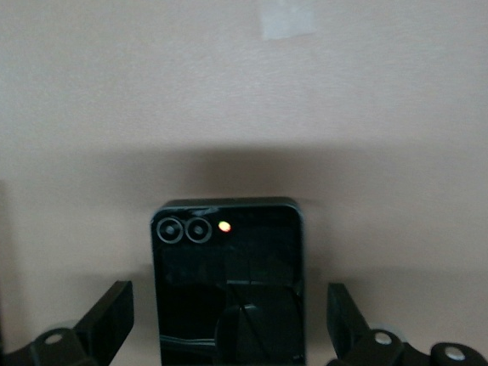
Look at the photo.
the small squarish black flip phone seen at (229, 286) z distance from camera (centimeters): 15
Aim at the small squarish black flip phone seen at (229, 286) image vertical direction: up
